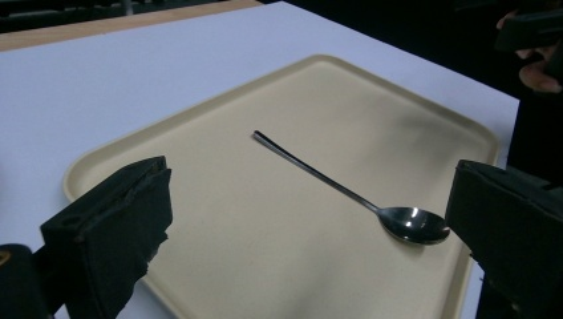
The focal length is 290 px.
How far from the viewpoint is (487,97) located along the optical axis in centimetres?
46.0

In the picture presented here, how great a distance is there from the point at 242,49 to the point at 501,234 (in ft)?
1.37

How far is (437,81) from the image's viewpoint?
470 millimetres

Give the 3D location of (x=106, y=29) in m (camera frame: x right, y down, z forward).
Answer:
(-0.269, -0.200, 0.439)

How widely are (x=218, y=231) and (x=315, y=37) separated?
43.0 cm

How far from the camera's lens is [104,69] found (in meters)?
0.32

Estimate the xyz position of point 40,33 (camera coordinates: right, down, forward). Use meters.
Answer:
(-0.331, -0.173, 0.393)

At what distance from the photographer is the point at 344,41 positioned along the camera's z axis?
1.750ft

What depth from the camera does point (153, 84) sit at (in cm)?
32.0

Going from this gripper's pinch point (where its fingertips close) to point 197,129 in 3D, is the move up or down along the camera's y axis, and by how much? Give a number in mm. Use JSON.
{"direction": "up", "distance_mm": 36}

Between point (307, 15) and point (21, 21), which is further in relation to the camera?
point (21, 21)

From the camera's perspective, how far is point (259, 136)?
0.921 ft

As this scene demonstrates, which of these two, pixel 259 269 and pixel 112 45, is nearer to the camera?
pixel 259 269

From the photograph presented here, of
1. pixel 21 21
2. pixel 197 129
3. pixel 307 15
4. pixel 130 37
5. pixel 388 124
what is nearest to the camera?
pixel 197 129

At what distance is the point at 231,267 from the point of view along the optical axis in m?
0.18

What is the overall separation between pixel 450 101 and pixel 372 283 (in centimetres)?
34.2

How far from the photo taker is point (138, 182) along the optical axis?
0.07 metres

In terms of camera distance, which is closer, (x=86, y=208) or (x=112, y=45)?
(x=86, y=208)

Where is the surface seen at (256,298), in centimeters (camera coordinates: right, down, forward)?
(-1.5, 8.3, 17.2)

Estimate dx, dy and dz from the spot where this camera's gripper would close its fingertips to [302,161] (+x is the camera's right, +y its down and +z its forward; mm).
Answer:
(9, -6, 155)

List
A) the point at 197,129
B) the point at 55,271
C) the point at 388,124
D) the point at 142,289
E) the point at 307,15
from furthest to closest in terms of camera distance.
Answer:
the point at 307,15, the point at 388,124, the point at 197,129, the point at 142,289, the point at 55,271

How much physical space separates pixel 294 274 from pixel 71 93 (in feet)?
0.90

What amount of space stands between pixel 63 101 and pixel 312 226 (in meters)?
0.26

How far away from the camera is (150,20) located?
488 millimetres

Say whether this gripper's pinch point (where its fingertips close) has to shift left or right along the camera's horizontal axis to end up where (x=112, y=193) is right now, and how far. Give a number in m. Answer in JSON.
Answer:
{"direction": "left", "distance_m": 0.049}

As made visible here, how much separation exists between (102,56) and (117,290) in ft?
1.21

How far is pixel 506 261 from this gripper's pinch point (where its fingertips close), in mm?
65
